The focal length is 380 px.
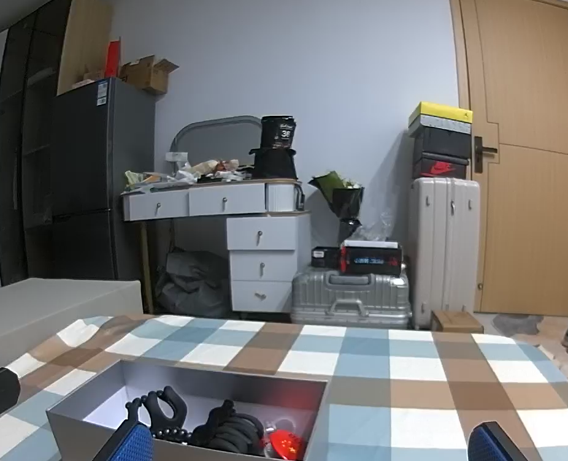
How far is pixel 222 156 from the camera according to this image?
2211 mm

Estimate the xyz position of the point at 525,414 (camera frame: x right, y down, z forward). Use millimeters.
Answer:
(228, 162, 271)

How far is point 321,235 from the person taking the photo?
2109 mm

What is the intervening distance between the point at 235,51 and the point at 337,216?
1255mm

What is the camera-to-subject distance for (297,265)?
175.8 centimetres

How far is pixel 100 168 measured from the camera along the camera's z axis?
1.922 metres

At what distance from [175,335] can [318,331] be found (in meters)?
0.213

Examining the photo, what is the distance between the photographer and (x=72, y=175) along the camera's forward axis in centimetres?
198.9

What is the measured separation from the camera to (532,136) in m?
1.835

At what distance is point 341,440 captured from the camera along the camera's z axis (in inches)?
10.46

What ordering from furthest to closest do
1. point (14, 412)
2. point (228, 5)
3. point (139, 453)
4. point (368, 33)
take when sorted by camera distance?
1. point (228, 5)
2. point (368, 33)
3. point (14, 412)
4. point (139, 453)

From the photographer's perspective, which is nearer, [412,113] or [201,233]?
[412,113]

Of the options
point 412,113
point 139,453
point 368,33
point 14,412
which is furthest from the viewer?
point 368,33

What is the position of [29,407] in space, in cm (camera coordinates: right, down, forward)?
(-27.7, 16.7, 30.3)

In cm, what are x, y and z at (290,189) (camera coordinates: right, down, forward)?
(2.9, -19.7, 179.3)

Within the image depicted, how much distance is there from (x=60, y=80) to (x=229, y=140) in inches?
49.15

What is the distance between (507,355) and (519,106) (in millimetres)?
2023

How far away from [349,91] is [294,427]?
6.853 feet

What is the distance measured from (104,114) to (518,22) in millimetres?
2482

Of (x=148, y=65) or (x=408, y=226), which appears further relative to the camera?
(x=148, y=65)

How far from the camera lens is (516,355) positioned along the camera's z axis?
406 millimetres

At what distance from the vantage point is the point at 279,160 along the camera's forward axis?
5.903ft

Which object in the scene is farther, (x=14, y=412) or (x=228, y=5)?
(x=228, y=5)
